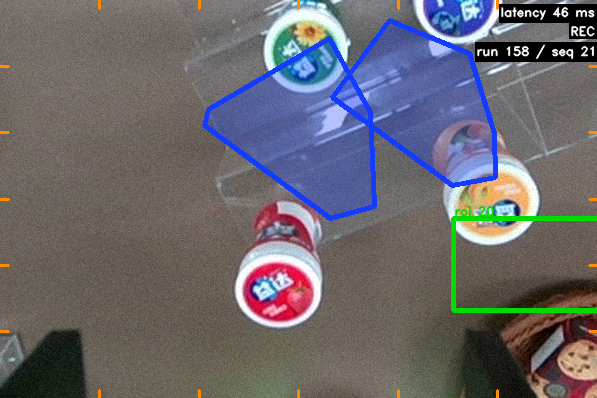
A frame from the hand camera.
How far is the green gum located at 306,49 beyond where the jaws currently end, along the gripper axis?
Approx. 281 millimeters.
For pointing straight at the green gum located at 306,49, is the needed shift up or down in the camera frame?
Up.
